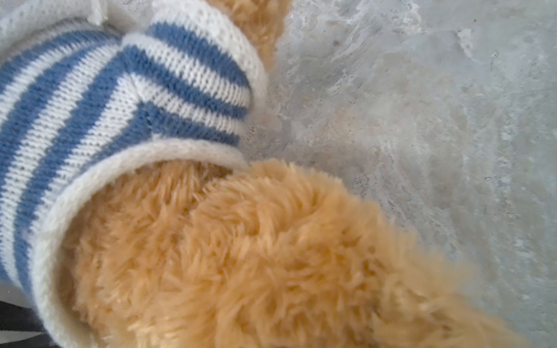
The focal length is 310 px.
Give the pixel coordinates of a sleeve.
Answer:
[202,53]

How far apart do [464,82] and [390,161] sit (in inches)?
2.61

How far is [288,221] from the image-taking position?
0.08 m

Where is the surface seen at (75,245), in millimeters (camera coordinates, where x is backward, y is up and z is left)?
(-82, -20, 61)

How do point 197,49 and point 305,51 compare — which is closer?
point 197,49

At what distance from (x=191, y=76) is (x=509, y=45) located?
0.22 meters

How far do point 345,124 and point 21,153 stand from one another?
18.7 centimetres

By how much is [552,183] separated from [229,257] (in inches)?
7.88

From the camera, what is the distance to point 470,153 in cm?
20.9

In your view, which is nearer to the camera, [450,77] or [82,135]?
[82,135]

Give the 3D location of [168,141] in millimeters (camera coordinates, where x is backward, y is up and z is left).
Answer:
(-89, 9, 33)

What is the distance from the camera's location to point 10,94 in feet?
0.28

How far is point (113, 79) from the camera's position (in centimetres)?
9.0

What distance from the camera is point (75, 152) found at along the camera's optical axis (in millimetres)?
83

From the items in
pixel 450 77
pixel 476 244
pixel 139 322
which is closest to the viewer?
pixel 139 322

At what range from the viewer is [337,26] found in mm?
254

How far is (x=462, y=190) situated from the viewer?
20.1 cm

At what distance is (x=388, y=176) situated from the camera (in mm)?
208
